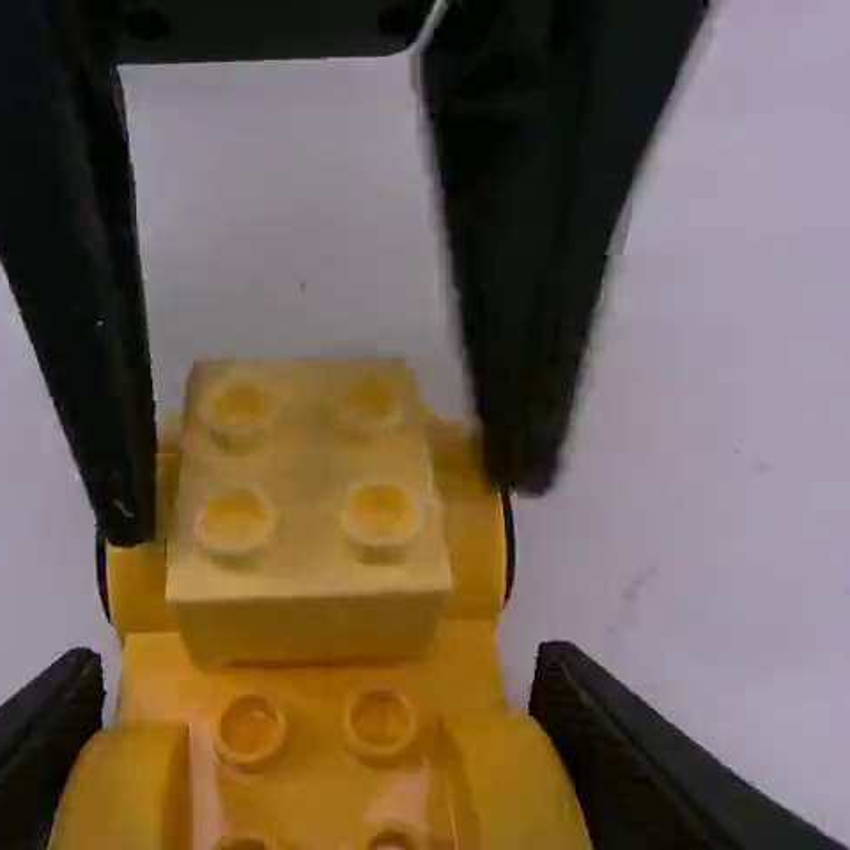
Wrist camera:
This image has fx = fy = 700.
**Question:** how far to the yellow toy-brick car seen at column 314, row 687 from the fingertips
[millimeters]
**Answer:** It's 6 millimeters.

